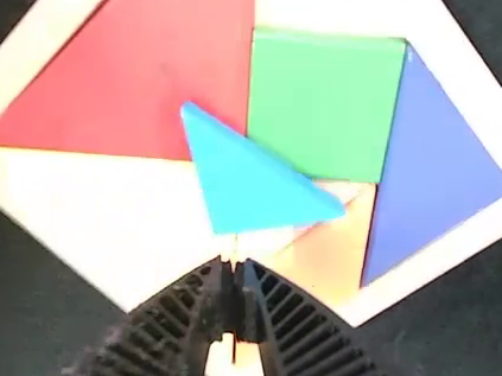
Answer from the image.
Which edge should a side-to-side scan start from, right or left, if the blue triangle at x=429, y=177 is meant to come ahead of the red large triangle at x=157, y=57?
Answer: Right.
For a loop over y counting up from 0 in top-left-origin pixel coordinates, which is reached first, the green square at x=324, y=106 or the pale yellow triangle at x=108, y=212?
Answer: The green square.
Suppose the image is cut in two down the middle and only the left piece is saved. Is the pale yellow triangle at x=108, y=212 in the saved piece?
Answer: Yes.
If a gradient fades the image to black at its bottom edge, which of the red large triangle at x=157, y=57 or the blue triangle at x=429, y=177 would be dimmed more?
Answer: The blue triangle.
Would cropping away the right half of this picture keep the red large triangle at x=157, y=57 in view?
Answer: Yes.
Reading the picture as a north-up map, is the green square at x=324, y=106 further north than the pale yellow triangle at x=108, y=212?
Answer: Yes.
